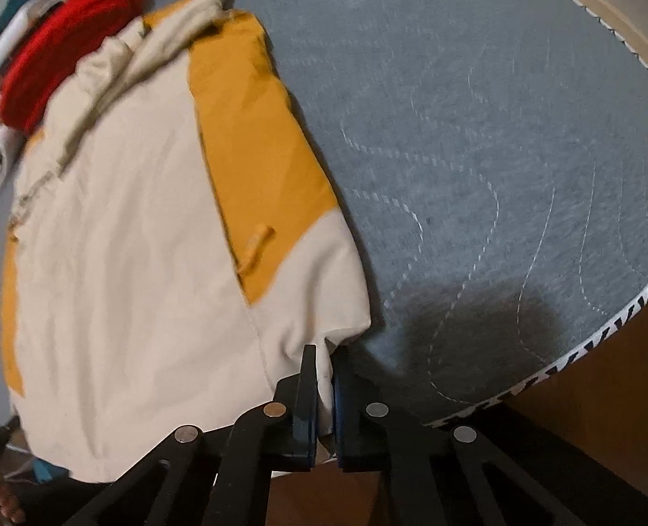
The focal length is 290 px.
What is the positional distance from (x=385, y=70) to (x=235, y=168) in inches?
5.38

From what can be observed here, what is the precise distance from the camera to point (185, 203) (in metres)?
0.182

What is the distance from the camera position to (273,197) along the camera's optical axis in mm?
158

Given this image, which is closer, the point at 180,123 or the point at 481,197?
the point at 481,197

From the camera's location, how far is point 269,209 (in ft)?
0.515

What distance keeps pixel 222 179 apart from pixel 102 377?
7.24 inches

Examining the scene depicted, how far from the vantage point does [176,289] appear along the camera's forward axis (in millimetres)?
169

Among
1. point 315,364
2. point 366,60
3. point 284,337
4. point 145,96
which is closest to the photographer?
point 315,364

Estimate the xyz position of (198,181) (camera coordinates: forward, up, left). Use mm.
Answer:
(184, 58, 88)

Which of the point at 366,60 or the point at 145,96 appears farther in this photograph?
the point at 145,96

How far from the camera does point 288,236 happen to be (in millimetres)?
149

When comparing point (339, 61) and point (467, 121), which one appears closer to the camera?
point (467, 121)

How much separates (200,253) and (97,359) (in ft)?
0.443

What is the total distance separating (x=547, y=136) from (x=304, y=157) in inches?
6.91

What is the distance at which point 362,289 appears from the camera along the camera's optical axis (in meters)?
0.134

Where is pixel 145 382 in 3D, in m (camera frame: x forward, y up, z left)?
(0.157, -0.080, 0.123)

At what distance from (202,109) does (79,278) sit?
0.613 ft

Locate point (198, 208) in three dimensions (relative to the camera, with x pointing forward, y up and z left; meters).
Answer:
(0.178, 0.037, 0.084)

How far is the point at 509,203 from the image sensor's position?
0.142 meters

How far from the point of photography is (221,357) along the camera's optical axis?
0.150 m

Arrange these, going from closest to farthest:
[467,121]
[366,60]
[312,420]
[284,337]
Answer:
[312,420] → [284,337] → [467,121] → [366,60]

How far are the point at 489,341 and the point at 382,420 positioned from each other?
92mm

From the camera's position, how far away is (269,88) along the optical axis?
0.178 metres
